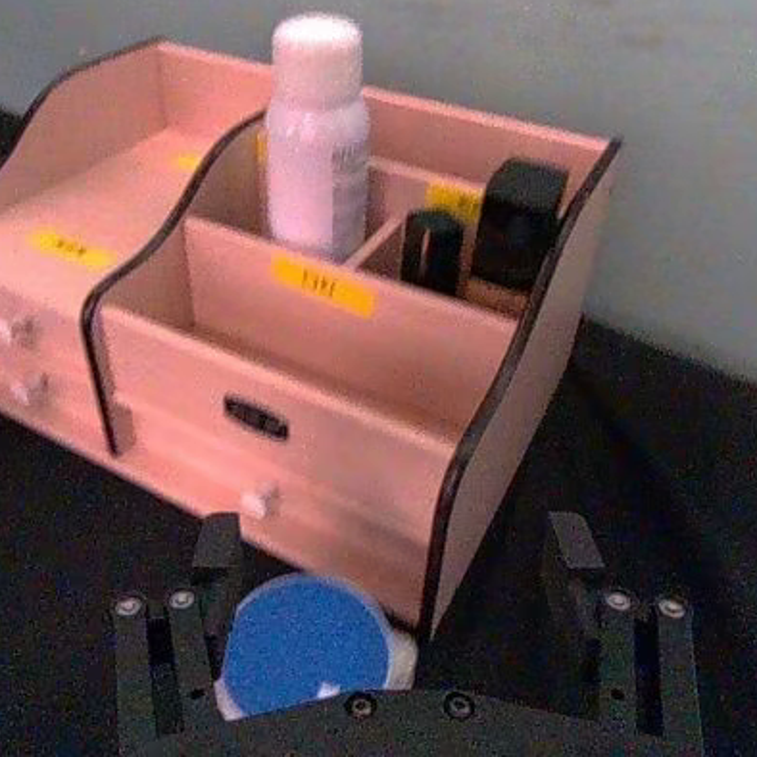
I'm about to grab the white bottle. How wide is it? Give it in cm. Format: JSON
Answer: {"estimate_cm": 4.1}
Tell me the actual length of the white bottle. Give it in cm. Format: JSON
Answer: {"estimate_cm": 9.9}
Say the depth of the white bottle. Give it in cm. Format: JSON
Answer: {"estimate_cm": 30.0}
